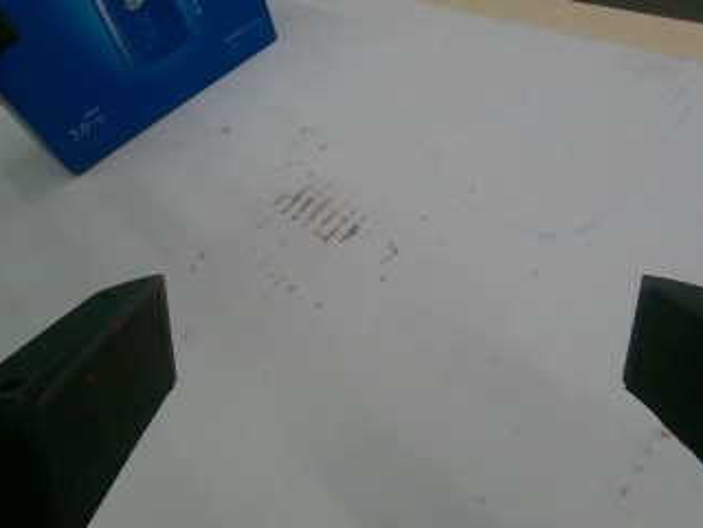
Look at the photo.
viewer distance to the surface at x=69, y=361 (metres): 0.06
measured depth of the surface at x=469, y=80 (metres): 0.44
estimated 3D distance, the surface at x=295, y=381 to the surface at x=346, y=111 (metres): 0.27
line length the surface at x=469, y=80 to the surface at x=291, y=199 (metres): 0.20
larger camera distance the surface at x=291, y=199 or the surface at x=328, y=49: surface at x=328, y=49
the surface at x=295, y=381 camera depth (metres): 0.31
the surface at x=346, y=111 depth estimate (metres): 0.46
